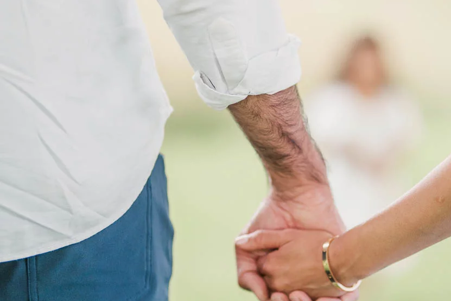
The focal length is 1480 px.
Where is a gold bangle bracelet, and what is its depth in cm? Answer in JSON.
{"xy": [330, 271], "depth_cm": 181.3}
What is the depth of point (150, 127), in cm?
161.8
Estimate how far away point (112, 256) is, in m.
1.617
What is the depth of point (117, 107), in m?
1.569
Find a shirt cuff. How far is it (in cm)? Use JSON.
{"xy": [251, 73], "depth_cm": 162.6}
